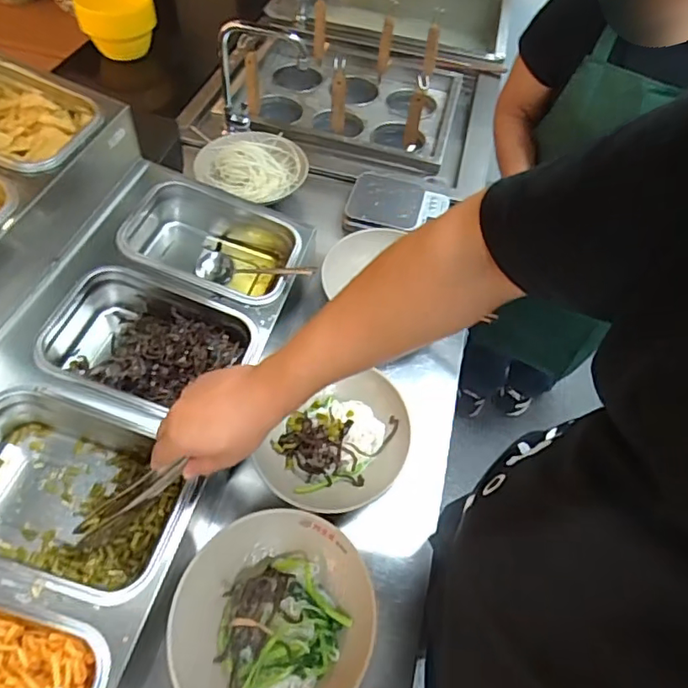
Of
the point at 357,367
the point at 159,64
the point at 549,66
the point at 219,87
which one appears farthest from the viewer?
the point at 159,64

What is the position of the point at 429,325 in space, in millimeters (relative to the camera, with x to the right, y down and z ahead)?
(75, -18, 477)

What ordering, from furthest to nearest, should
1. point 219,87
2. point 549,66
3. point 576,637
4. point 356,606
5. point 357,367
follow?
point 219,87 → point 549,66 → point 356,606 → point 357,367 → point 576,637

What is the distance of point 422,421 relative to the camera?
1.066 metres

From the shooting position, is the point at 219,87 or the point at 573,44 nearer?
the point at 573,44

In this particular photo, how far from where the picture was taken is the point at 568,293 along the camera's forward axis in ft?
1.202

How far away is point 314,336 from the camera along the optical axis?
49.5 cm

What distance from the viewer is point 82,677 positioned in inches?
22.33

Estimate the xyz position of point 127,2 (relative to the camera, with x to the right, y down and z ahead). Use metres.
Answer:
(-0.499, -0.789, 1.193)

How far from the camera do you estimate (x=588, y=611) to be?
0.979 feet

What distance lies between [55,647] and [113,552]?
10.7 cm

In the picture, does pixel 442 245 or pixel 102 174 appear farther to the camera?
pixel 102 174

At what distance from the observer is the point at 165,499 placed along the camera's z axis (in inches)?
26.54

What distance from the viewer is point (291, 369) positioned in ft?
1.678

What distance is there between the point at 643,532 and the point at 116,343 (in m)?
0.692

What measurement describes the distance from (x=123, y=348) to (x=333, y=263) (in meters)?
0.352

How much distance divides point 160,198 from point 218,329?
9.97 inches

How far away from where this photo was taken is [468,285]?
44.4 cm

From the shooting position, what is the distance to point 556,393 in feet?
5.827

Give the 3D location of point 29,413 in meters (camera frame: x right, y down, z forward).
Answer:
(-0.365, 0.076, 0.678)

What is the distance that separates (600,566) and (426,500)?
80.2cm

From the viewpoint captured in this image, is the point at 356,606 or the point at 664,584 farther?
the point at 356,606

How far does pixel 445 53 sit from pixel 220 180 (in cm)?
89.0
